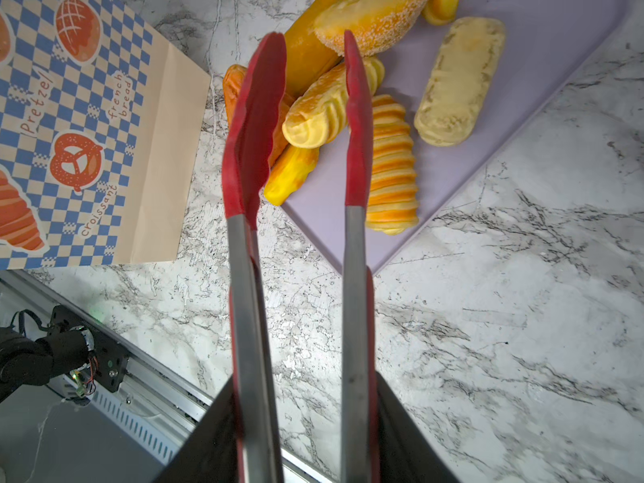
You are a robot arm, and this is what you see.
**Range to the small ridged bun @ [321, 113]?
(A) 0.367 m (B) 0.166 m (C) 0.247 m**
C

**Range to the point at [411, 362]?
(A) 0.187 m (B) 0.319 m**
B

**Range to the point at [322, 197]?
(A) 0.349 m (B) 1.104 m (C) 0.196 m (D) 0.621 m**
A

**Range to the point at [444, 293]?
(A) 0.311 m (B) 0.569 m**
A

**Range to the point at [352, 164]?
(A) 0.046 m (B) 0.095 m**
B

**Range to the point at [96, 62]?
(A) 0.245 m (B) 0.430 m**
A

